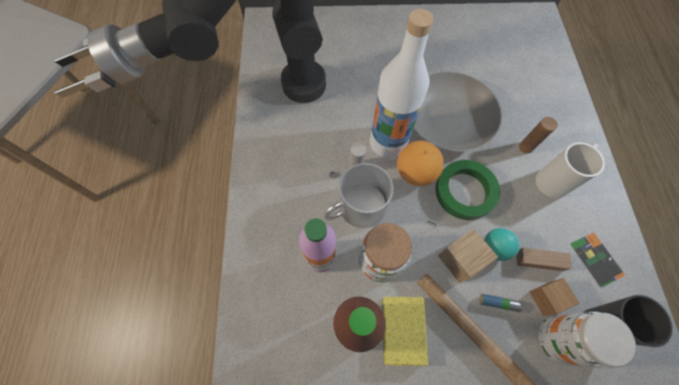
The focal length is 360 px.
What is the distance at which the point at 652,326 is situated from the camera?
0.519 metres

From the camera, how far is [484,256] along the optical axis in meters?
0.578

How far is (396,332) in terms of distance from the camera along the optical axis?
56.3 centimetres

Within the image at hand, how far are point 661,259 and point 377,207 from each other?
1265mm

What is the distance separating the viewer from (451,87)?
759 millimetres

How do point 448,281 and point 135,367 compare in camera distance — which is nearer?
point 448,281

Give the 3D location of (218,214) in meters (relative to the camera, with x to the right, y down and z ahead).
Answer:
(-0.452, 0.082, 1.328)

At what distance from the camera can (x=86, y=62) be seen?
159.7 cm

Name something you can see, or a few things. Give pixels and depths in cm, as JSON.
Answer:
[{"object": "card", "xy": [597, 260], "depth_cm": 63.5}, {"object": "mug", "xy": [363, 196], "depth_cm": 67.5}, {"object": "sponge", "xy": [404, 331], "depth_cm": 56.4}, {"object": "battery", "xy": [500, 302], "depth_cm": 58.9}]

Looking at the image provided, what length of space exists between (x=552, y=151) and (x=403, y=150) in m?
0.321

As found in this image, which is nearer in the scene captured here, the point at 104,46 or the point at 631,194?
the point at 104,46

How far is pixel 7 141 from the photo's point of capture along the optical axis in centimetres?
97.1

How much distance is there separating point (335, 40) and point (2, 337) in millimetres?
1403

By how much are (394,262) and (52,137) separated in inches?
62.47

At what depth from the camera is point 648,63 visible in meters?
1.627

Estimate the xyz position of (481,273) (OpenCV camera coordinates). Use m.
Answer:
(0.249, 0.142, 0.625)

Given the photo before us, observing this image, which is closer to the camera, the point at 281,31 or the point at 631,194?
the point at 281,31

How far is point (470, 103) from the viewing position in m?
0.753
